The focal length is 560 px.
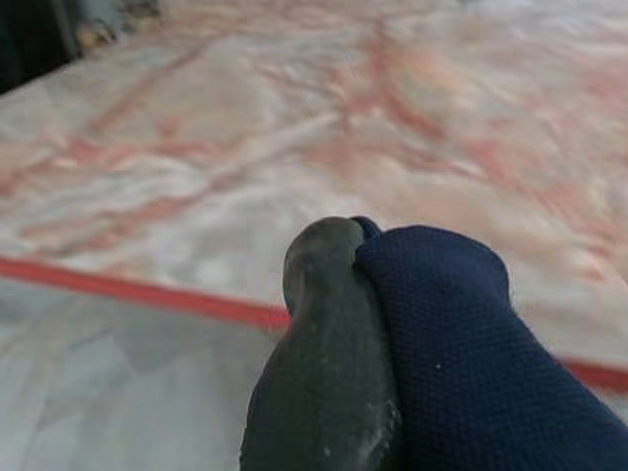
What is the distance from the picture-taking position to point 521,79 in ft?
1.720

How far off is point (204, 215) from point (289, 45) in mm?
416

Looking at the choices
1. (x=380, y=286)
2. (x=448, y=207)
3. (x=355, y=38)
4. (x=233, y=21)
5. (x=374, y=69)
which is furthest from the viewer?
(x=233, y=21)

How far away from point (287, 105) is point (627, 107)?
0.286 metres

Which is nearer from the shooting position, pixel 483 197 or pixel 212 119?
pixel 483 197

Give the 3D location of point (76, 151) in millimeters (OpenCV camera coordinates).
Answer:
(-189, -67, 456)

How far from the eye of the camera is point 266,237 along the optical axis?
320 mm

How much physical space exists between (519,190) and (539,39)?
392 millimetres

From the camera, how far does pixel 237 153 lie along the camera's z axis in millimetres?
426

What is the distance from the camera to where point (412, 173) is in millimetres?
373

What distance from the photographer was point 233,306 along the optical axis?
27.6cm

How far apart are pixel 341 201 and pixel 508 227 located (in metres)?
0.100

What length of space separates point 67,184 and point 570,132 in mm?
369

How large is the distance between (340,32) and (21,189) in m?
0.472

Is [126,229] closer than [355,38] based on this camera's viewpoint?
Yes

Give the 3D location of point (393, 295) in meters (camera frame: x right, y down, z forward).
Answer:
(0.011, 0.008, 0.075)

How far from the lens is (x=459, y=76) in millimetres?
539

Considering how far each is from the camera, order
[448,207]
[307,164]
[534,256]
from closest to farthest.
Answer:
[534,256]
[448,207]
[307,164]

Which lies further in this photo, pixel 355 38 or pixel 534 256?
pixel 355 38

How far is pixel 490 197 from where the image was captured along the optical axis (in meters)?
0.338

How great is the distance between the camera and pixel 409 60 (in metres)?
0.602

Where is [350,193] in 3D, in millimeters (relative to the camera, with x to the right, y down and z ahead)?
(23, -27, 356)

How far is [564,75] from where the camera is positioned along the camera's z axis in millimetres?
526
